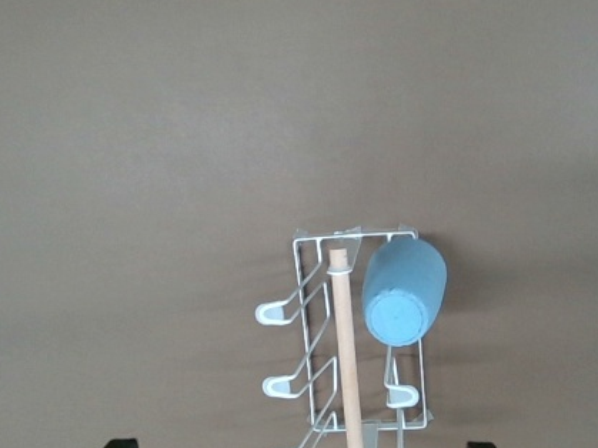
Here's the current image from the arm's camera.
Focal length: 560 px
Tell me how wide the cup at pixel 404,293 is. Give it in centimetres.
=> Probably around 7.2 cm.
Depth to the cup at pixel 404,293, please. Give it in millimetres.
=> 449 mm or so.
